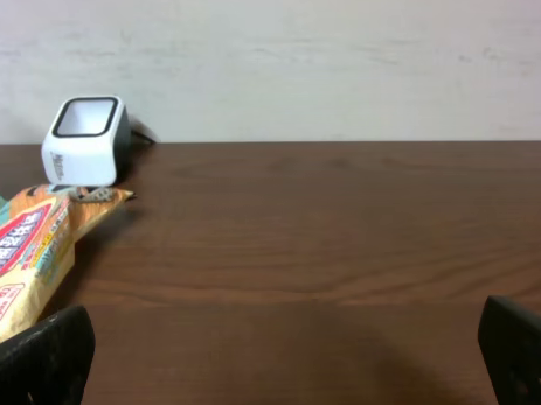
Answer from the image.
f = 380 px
The distance separating the white barcode scanner at [85, 139] and the surface at [196, 55] is roughly 195 mm.
In camera coordinates, the white barcode scanner at [85, 139] has a depth of 466 mm.
The picture puts the surface at [201, 135] at a depth of 606 mm.
From the viewpoint of this photo, the surface at [263, 153] is 567 mm away.
Of the surface at [291, 227] and the surface at [311, 14], the one with the larger depth is the surface at [311, 14].
Of the two, the surface at [387, 285] and the surface at [196, 55], the one nearest the camera is the surface at [387, 285].
The surface at [512, 141] sits 587 mm from the camera.
In the real scene, the surface at [311, 14] and the surface at [263, 153] are separated by 203 mm, point to point.
